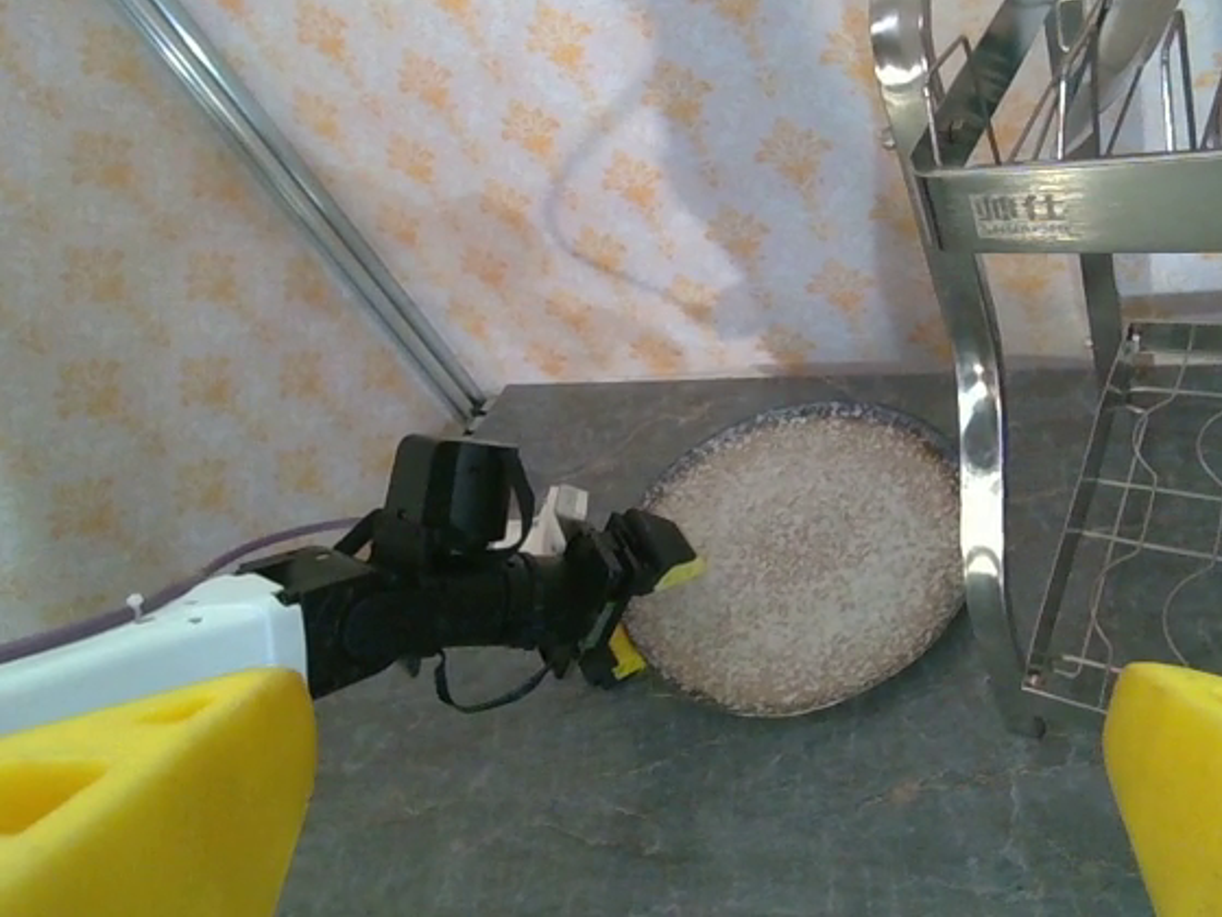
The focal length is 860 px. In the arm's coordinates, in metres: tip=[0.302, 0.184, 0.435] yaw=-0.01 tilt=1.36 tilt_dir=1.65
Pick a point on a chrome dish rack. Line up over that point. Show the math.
Chrome dish rack: pixel (1135, 197)
Going straight down, the gripper lands: below the picture
Offset right in the picture ≈ 0.098 m
Offset up in the picture ≈ 0.157 m
Picture right, in the arm's axes = (cos(yaw), sin(yaw)) = (cos(-0.01), sin(-0.01)) = (1.000, -0.010)
Picture up, in the arm's axes = (-sin(yaw), cos(yaw)) = (0.010, 1.000)
Move = offset right * picture right + offset up * picture up = 0.098 * (1.000, -0.010) + 0.157 * (0.010, 1.000) = (0.100, 0.156) m
Goal = tip + move = (0.302, 0.184) + (0.100, 0.156) = (0.402, 0.340) m
Length of the move = sqrt(0.100^2 + 0.156^2) = 0.185 m
Already lined up (within 0.02 m)? 0.185 >= 0.02, so no
